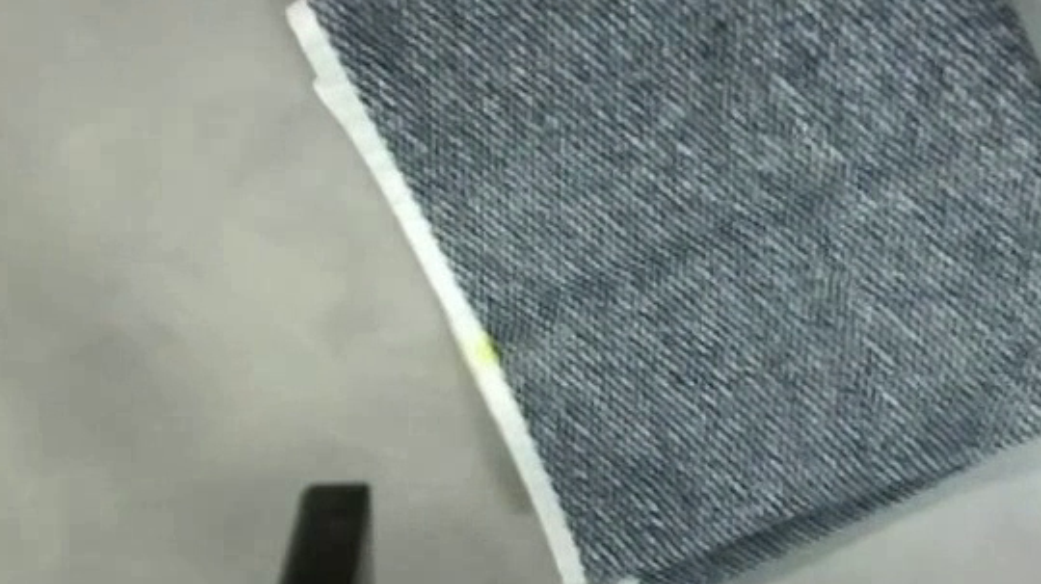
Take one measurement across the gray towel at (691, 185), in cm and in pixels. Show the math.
Actual size ≈ 19.9 cm
Edges: (443, 296), (1024, 37)
Size in pixels = √((1024 − 443)² + (296 − 37)²) = 636 px
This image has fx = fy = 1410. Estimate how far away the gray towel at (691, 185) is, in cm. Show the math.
Distance from the camera = focal length × actual size / size in pixels = 1410 × 19.9 / 636 = 44.1 cm
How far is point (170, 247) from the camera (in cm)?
51.1
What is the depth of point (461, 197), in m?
0.461
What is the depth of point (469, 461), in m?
0.539
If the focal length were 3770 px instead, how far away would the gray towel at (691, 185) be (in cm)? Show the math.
Distance from the camera = focal length × actual size / size in pixels = 3770 × 19.9 / 636 = 118.0 cm
